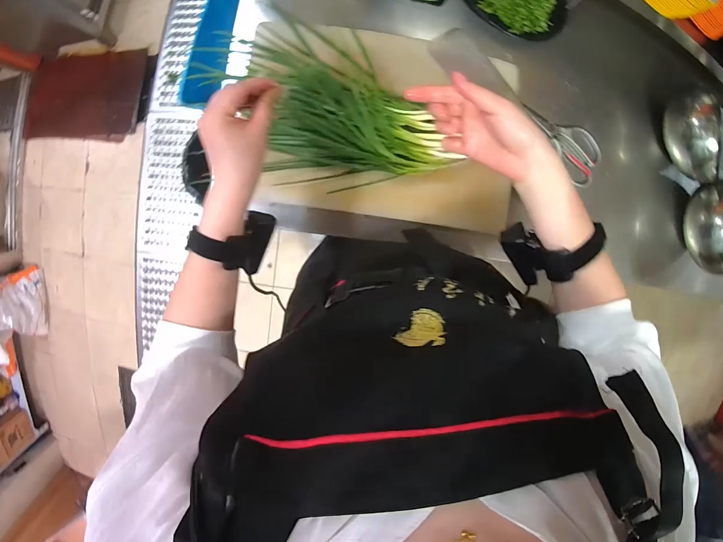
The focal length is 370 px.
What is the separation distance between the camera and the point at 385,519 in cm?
14.7

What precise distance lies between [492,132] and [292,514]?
33.7 cm

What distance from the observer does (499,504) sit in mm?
149

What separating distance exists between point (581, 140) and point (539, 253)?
360mm

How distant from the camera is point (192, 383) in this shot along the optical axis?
0.27 m

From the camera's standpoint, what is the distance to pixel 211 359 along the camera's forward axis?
1.039ft

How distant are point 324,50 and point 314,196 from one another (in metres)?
0.22

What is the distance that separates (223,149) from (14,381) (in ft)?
6.11

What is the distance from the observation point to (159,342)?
0.33m

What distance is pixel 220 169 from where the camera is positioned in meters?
0.31

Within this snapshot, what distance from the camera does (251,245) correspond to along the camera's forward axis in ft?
1.29

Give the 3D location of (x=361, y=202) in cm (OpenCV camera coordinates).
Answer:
(0.0, -9.9, 52.6)

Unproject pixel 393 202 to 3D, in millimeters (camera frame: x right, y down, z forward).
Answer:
(47, -97, 516)

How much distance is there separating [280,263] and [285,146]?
0.87 meters

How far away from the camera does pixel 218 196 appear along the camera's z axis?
0.32 m

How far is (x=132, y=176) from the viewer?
1.18 m

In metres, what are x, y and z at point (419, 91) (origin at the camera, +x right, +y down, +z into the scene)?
(0.061, -0.170, 0.319)
